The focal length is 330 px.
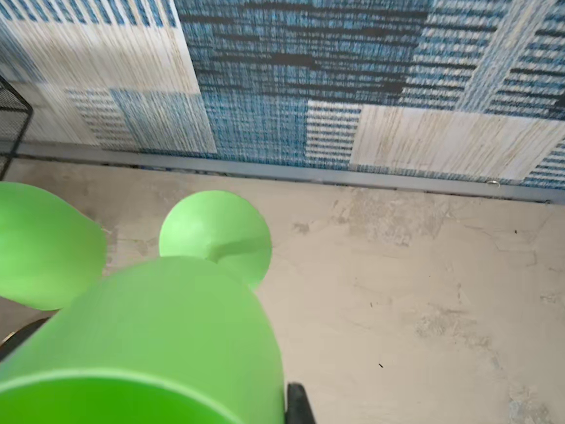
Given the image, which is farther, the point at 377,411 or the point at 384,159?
the point at 384,159

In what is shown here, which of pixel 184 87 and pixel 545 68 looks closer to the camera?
pixel 545 68

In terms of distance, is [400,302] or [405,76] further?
[400,302]

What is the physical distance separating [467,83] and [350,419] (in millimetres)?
374

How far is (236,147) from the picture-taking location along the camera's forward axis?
1.691ft

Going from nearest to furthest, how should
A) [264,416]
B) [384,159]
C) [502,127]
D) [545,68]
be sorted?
[264,416] < [545,68] < [502,127] < [384,159]

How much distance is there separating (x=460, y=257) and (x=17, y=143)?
601 mm

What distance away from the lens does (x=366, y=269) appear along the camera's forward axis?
1.412 feet

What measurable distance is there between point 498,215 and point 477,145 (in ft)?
0.321

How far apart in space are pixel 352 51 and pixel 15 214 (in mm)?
334

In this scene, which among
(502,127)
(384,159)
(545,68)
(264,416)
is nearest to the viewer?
(264,416)

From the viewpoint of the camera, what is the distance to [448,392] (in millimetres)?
363

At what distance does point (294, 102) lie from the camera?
1.412 feet

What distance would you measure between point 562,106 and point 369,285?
29.5 cm

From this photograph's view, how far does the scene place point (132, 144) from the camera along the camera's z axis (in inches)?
21.17

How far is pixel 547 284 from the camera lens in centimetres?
41.4

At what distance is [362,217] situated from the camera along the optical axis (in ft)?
1.519

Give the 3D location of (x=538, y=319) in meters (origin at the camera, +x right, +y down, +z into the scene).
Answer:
(0.311, 0.123, 0.396)

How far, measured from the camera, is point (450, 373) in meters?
0.372

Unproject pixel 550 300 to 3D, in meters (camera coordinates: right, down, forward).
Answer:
(0.334, 0.104, 0.405)

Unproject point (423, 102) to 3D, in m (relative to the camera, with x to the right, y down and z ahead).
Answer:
(0.172, -0.124, 0.404)

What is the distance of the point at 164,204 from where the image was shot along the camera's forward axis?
0.484m

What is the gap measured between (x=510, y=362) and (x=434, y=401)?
0.102m
